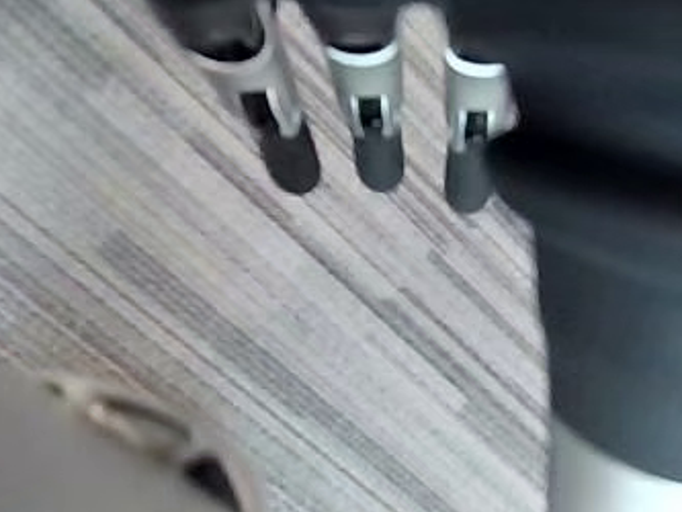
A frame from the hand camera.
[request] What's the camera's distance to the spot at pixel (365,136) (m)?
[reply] 0.137 meters.
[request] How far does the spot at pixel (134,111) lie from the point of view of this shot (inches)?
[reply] 21.7 inches.
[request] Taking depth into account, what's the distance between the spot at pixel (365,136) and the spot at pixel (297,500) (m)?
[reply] 0.461 meters.
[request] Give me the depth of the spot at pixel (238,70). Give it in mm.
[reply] 170 millimeters.
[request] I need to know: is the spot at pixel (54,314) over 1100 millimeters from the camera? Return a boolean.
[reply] False
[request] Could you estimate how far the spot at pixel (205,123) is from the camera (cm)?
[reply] 56.5 centimeters.
